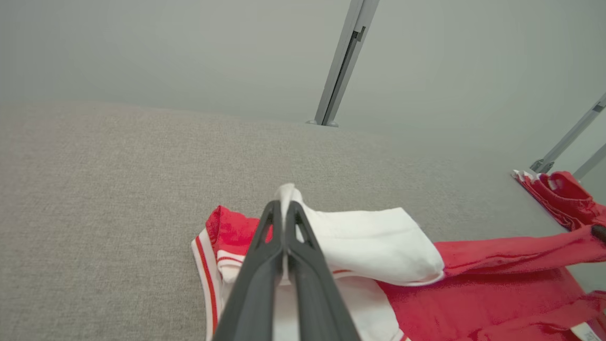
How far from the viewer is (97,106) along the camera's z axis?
0.37 m

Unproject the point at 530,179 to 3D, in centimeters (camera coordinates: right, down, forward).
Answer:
(42.1, 1.6, 48.9)

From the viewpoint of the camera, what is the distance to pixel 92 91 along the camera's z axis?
57.2 cm

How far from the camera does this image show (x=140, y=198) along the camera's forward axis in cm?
24.3

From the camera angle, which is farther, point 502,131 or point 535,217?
point 502,131

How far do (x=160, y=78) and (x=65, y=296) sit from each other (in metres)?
0.55

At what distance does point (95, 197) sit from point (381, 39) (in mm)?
687

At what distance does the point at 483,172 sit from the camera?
488 mm

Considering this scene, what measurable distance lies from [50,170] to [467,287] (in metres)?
0.43

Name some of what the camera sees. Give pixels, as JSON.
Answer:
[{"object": "white sleeve", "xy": [369, 242]}]

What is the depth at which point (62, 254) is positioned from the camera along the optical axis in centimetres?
18.5

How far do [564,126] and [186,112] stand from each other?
4.239ft

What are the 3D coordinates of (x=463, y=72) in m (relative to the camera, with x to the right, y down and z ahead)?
(0.462, -0.283, 0.763)

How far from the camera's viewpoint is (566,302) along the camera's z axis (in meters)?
0.28

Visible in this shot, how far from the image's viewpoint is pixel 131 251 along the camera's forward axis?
0.20m

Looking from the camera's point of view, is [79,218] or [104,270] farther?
[79,218]

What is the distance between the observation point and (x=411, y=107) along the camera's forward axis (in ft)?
2.66

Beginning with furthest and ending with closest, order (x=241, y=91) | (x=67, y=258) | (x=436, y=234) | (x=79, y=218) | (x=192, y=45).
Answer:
(x=241, y=91)
(x=192, y=45)
(x=436, y=234)
(x=79, y=218)
(x=67, y=258)
